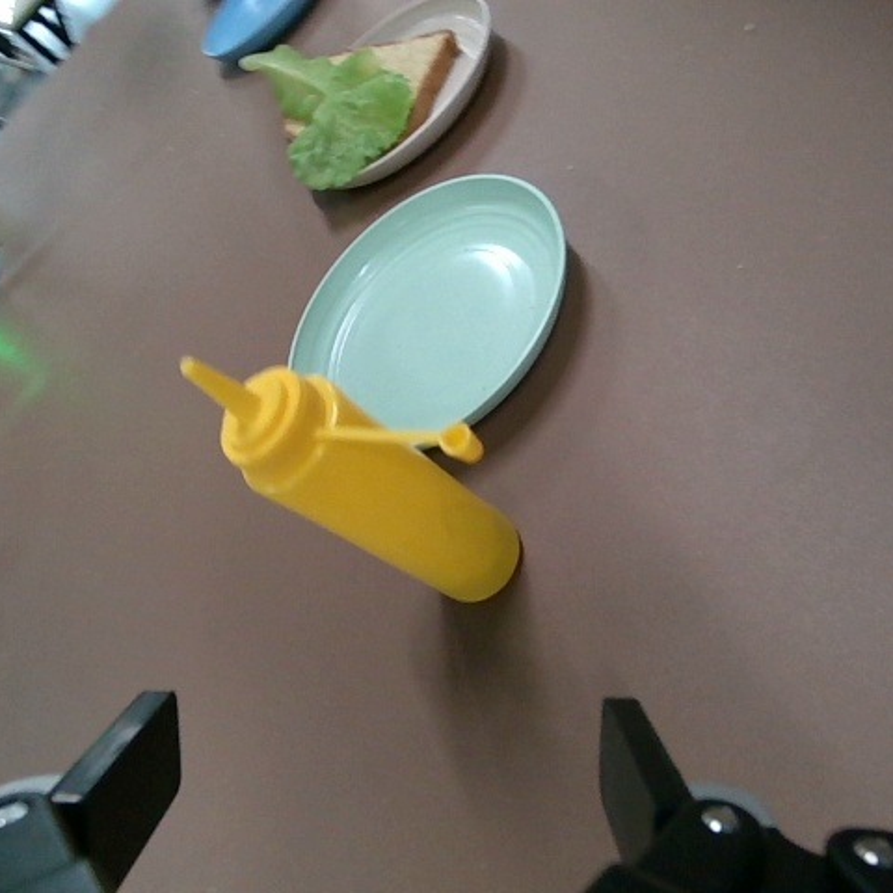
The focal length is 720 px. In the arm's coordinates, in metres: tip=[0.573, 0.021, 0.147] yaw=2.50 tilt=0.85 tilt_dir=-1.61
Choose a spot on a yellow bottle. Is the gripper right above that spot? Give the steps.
Yellow bottle: pixel (300, 441)
Going straight down, the gripper lands at: (630, 779)
Offset right in the image ≈ -0.046 m
Offset up in the image ≈ 0.094 m
Image right, in the arm's axes = (cos(yaw), sin(yaw)) = (cos(2.50), sin(2.50)) = (-0.801, 0.598)
Image up, in the arm's axes = (-sin(yaw), cos(yaw)) = (-0.598, -0.801)
Move = offset right × image right + offset up × image up = -0.046 × (-0.801, 0.598) + 0.094 × (-0.598, -0.801) = (-0.019, -0.103) m
Goal = tip + move = (0.573, 0.021) + (-0.019, -0.103) = (0.554, -0.082) m
Length of the move = √((-0.019)² + (-0.103)²) = 0.105 m
Lined up (within 0.02 m)? 0.105 ≥ 0.02, so no
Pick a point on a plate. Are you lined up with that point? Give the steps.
Plate: pixel (428, 320)
Going straight down, the gripper lands at: (630, 779)
Offset right in the image ≈ -0.085 m
Offset up in the image ≈ 0.266 m
Image right, in the arm's axes = (cos(yaw), sin(yaw)) = (cos(2.50), sin(2.50)) = (-0.801, 0.598)
Image up, in the arm's axes = (-sin(yaw), cos(yaw)) = (-0.598, -0.801)
Move = offset right × image right + offset up × image up = -0.085 × (-0.801, 0.598) + 0.266 × (-0.598, -0.801) = (-0.091, -0.264) m
Goal = tip + move = (0.573, 0.021) + (-0.091, -0.264) = (0.482, -0.243) m
Length of the move = √((-0.091)² + (-0.264)²) = 0.279 m
Lined up (within 0.02 m)? 0.279 ≥ 0.02, so no
